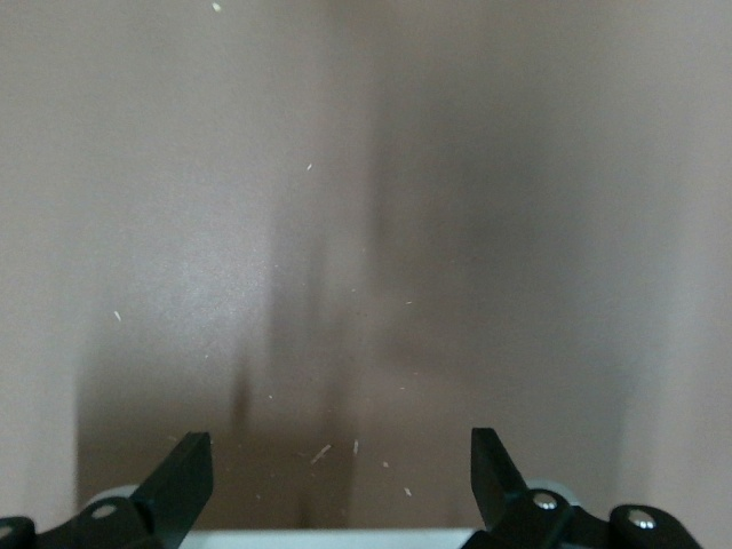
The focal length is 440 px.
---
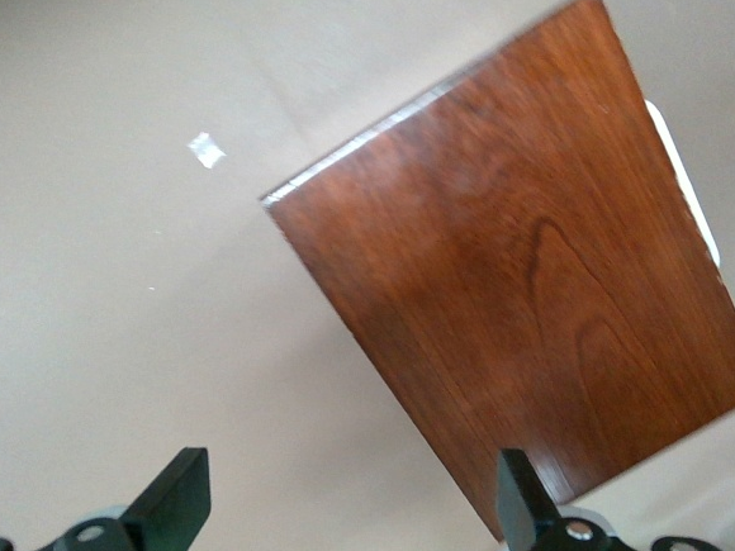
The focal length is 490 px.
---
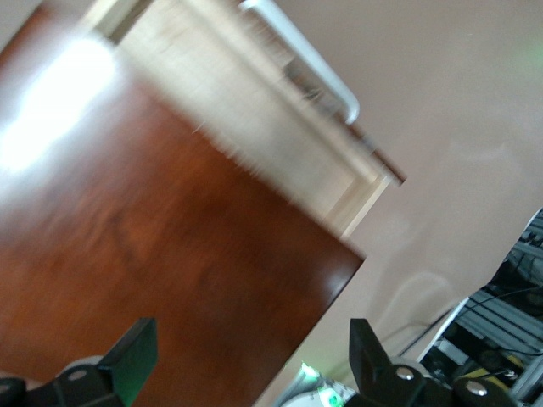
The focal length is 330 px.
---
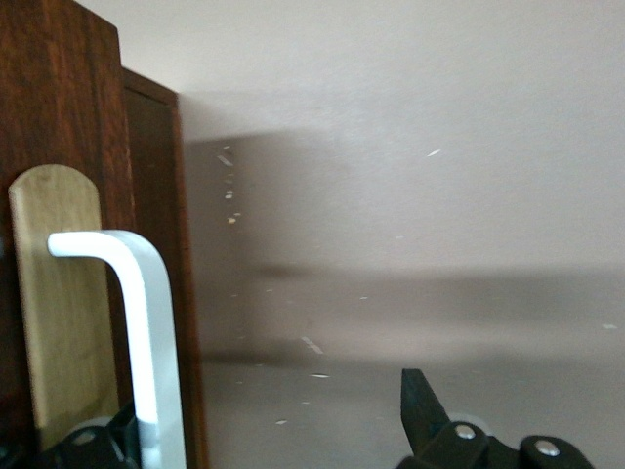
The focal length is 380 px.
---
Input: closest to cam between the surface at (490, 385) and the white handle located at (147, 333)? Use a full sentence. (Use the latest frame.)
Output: Looking at the surface at (490, 385) and the white handle located at (147, 333), the camera sits closer to the white handle located at (147, 333).
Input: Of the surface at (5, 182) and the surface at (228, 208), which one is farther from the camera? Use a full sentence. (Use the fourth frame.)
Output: Of the surface at (228, 208) and the surface at (5, 182), the more remote from the camera is the surface at (228, 208).
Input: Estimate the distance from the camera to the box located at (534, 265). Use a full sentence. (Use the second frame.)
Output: Relative to the camera, the box located at (534, 265) sits at a depth of 346 millimeters.
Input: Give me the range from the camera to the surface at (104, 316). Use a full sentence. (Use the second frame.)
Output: From the look of it, the surface at (104, 316) is 561 millimeters from the camera.
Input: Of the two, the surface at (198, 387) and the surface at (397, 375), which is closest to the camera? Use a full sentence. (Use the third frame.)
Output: Measured from the camera, the closer of the surface at (198, 387) and the surface at (397, 375) is the surface at (397, 375).
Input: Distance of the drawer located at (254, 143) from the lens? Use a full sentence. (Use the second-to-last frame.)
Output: Along the camera's viewing axis, the drawer located at (254, 143) is 381 millimeters out.
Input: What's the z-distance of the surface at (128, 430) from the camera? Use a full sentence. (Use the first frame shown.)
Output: The surface at (128, 430) is at a depth of 266 millimeters.
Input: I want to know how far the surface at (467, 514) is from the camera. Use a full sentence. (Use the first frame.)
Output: Seen from the camera, the surface at (467, 514) lies at a depth of 297 millimeters.
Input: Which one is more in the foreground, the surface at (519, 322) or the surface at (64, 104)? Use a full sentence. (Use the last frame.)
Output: In the comparison between the surface at (519, 322) and the surface at (64, 104), the closer to the camera is the surface at (64, 104).
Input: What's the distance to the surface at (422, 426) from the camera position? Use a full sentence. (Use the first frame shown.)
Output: The camera sees the surface at (422, 426) at a depth of 288 millimeters.
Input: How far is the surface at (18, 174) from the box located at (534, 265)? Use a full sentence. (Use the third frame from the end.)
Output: Measured in 3D, the distance from the surface at (18, 174) to the box located at (534, 265) is 521 millimeters.
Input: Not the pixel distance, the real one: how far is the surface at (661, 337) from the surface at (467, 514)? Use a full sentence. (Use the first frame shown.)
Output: Between the surface at (661, 337) and the surface at (467, 514), the distance is 180 millimeters.
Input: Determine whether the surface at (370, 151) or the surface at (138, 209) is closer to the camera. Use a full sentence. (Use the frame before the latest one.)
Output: Of the two, the surface at (370, 151) and the surface at (138, 209), the one nearest the camera is the surface at (138, 209).
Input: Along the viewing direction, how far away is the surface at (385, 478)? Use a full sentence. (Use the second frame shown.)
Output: Looking through the camera, the surface at (385, 478) is about 623 millimeters away.
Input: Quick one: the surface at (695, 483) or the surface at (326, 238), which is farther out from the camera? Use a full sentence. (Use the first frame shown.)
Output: Between the surface at (326, 238) and the surface at (695, 483), the greater distance from the camera belongs to the surface at (695, 483).
